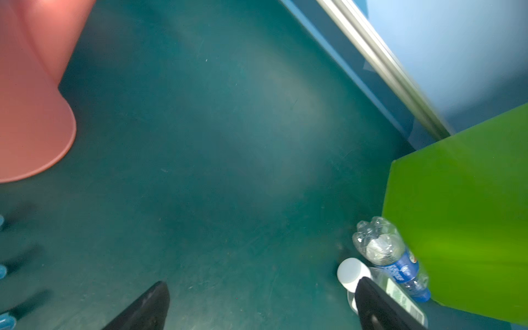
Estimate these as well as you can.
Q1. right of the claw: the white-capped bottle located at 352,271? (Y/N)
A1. Y

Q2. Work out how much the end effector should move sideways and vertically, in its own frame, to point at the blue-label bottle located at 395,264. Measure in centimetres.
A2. In the gripper frame, pointing the fingers straight at the blue-label bottle located at 395,264 calls for a shift of 19.7 centimetres to the right and 13.3 centimetres down.

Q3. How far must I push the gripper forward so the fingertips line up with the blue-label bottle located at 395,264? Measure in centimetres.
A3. Looks like 12.1 centimetres.

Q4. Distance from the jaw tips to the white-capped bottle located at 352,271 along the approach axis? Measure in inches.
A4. 4.2 inches from the fingertips.

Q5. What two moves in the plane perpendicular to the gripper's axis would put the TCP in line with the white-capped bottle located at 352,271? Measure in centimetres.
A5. Go 12.7 centimetres to the right and 12.8 centimetres down.

